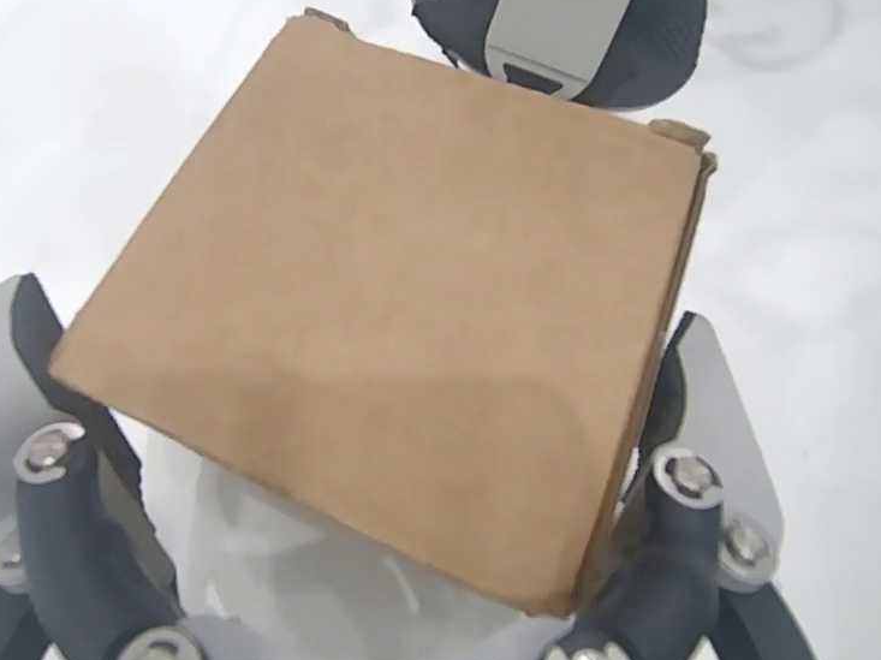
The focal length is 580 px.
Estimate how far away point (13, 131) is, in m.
0.206
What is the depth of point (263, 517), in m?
0.154
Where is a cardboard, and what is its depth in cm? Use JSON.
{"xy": [397, 296], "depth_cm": 8.7}
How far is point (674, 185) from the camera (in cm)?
9.5
